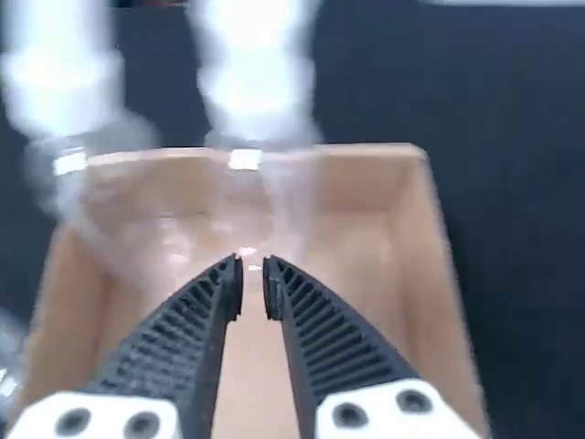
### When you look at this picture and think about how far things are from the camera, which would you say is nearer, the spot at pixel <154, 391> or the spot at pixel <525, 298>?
The spot at pixel <154, 391>.

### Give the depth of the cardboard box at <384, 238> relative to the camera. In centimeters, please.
22.1 centimeters.

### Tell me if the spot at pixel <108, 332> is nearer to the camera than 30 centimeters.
yes

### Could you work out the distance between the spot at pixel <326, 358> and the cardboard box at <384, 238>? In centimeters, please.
Best guess: 13.5 centimeters.

